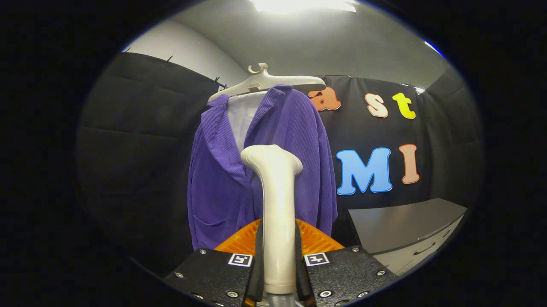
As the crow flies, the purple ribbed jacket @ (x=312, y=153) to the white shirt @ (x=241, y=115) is 199 mm.
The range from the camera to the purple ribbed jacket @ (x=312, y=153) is 261 mm.
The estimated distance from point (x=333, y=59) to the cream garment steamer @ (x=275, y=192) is 2930 mm.
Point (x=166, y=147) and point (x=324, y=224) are 880 mm apart.
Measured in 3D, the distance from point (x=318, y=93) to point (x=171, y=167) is 1141 mm.
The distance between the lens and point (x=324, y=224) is 250 mm.
